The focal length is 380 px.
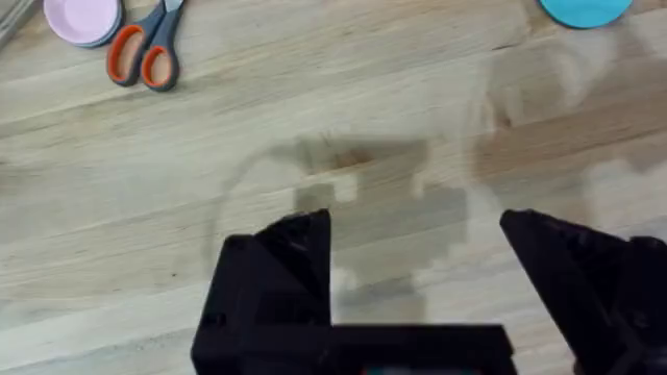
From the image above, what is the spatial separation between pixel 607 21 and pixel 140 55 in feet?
1.699

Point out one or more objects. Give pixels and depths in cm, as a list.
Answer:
- pink dish [80,19]: 42.2 cm

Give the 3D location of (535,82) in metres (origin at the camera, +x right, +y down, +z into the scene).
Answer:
(0.232, -0.123, 0.430)

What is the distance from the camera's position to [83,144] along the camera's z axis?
43.5 centimetres

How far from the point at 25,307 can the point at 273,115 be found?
0.363 meters

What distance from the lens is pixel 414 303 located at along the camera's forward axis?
0.436m

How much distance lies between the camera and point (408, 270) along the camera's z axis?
1.427 feet

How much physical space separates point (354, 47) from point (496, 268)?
29.9 cm

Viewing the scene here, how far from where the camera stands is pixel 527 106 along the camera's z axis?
0.431 meters

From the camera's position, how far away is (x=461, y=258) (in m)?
0.434

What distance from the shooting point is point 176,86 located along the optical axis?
0.433m

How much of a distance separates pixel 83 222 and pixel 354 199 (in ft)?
1.026

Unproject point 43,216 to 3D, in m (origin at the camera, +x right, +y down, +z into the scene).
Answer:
(-0.331, 0.029, 0.437)

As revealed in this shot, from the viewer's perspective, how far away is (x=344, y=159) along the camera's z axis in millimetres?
433

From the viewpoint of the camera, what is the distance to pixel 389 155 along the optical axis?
0.433 meters
